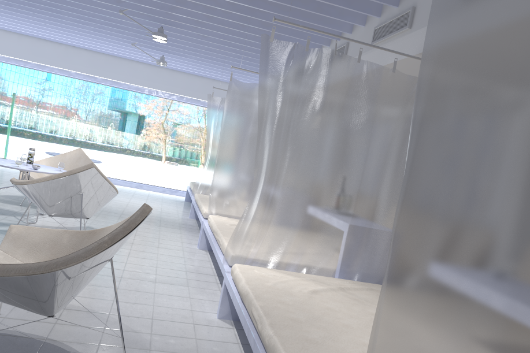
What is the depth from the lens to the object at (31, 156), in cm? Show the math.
Edges: (32, 147), (29, 164)
Real size parallel to the image plane ~ 17.7 cm
Size in the image = sqrt((32 - 29)**2 + (164 - 147)**2) = 17 px
Focal length ~ 510 px
Distance = focal length * real size / size in the image = 510 * 17.7 / 17 = 531.0 cm
